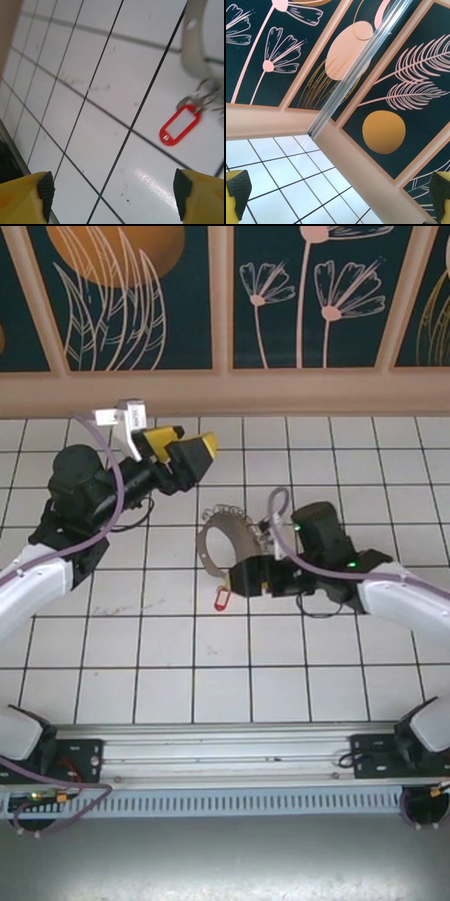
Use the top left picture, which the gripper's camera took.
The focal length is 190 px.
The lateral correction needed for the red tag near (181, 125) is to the right.
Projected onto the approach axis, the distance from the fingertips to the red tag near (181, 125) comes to 3.7 in.
